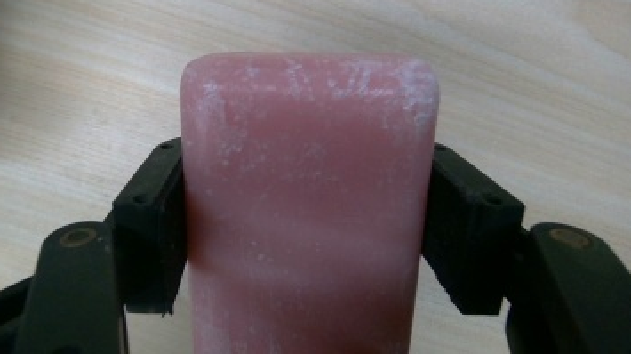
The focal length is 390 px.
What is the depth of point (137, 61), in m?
0.14
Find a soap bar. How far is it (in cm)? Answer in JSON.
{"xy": [310, 125], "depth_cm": 7.2}
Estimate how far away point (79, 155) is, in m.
0.15
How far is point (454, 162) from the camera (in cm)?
8.5
